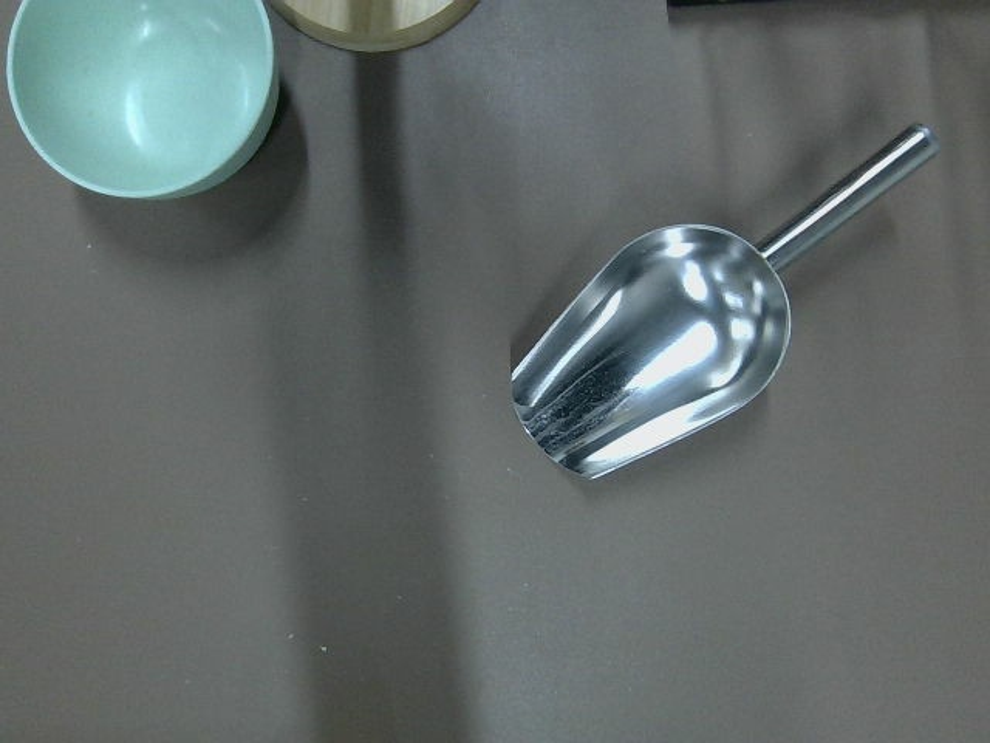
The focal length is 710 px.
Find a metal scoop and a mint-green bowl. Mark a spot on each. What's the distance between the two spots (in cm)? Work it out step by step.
Metal scoop: at (675, 336), depth ≈ 36.2 cm
Mint-green bowl: at (146, 99), depth ≈ 39.5 cm
Offset across the image ≈ 31.4 cm
Depth offset = 39.5 − 36.2 = 3.3 cm
Distance = √(offset across the image² + depth offset²) = √(31.4² + 3.3²) = 31.6 cm
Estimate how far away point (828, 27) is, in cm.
38.6
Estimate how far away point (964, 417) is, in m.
0.380
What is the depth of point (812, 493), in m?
0.383
